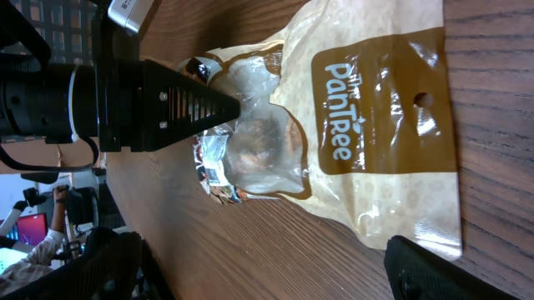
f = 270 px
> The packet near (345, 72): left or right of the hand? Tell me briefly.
Right, no doubt.
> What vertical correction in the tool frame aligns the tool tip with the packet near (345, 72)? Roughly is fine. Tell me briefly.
47 mm up in the wrist view.
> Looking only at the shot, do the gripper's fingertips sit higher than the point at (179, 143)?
No.
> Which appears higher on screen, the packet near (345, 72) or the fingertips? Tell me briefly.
The packet near (345, 72) is higher in the image.
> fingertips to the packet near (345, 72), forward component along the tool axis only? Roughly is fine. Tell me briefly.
85 mm ahead.
